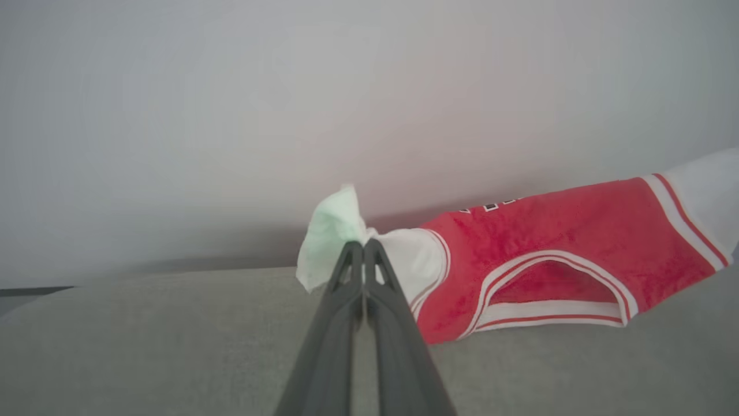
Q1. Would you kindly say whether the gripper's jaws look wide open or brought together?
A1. Brought together

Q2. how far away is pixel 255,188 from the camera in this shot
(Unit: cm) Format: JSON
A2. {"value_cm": 33.0}

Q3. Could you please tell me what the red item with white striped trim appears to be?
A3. A piece of sports clothing

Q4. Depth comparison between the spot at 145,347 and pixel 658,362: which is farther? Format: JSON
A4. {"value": "pixel 658,362"}

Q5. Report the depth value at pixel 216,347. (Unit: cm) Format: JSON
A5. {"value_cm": 21.7}

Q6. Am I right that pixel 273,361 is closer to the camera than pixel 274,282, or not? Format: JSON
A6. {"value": true}

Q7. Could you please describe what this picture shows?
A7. A dark gripper reaches toward a red and white garment and some pale fabric lying on a grey surface in front of a plain, light wall.

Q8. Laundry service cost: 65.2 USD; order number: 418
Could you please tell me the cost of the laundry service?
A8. The laundry service costs 65.2 USD.

